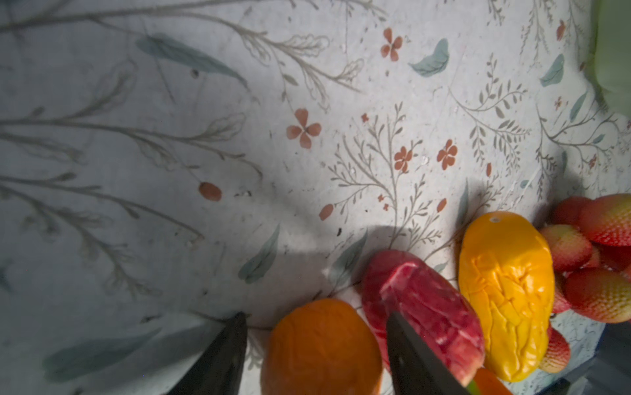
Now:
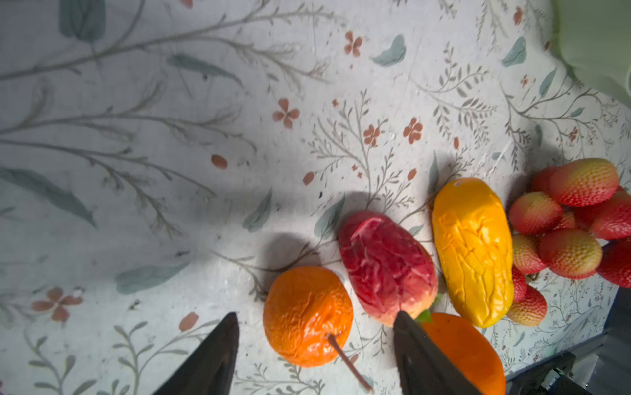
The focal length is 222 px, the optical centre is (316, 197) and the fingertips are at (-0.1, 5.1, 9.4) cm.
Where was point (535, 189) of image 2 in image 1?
[560, 221]
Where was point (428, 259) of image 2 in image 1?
[474, 316]
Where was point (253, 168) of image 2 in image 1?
[256, 200]
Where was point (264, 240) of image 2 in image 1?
[265, 292]
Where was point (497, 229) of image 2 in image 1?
[542, 277]
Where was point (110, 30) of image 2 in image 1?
out of view
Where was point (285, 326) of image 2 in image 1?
out of view
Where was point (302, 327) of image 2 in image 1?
out of view
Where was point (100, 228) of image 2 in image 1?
[18, 291]
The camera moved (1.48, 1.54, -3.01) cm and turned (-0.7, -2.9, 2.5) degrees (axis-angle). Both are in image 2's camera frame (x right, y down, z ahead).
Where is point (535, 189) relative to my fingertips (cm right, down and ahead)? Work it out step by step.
In image 1: (560, 221)
Lens distortion: small
Without the rotation = (560, 221) rotated by (0.7, 2.9, -2.5) degrees = (587, 208)
Shift in x = 587 - 535 = 52 px
Pixels from centre = 587 - 316 = 271 px
Depth = (focal length · move right - pixels from centre · move ahead) / shift = (222 · 1.48 - 271 · (-3.01)) / 52 = (328.56 - (-815.71)) / 52 = 1144.27 / 52 = 22.0 cm
Right of the camera ≈ 21.9 cm
Down from the camera ≈ -0.7 cm
From the fingertips = (right, down, depth) - fingertips = (21.9, -0.7, 22.0) - (-0.1, 5.1, 9.4) = (22.0, -5.8, 12.6) cm
Is that point where the fingertips would close? no
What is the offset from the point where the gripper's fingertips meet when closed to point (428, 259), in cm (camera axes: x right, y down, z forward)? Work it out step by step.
In image 1: (474, 316)
Lens distortion: small
Without the rotation = (474, 316) rotated by (0.7, 2.9, -2.5) degrees = (496, 310)
Shift in x = 496 - 428 = 68 px
Pixels from centre = 496 - 316 = 180 px
Depth = (focal length · move right - pixels from centre · move ahead) / shift = (222 · 1.48 - 180 · (-3.01)) / 68 = (328.56 - (-541.8)) / 68 = 870.36 / 68 = 12.8 cm
Right of the camera ≈ 6.5 cm
Down from the camera ≈ 3.3 cm
From the fingertips = (right, down, depth) - fingertips = (6.5, 3.3, 12.8) - (-0.1, 5.1, 9.4) = (6.6, -1.8, 3.4) cm
Is that point where the fingertips would close? no
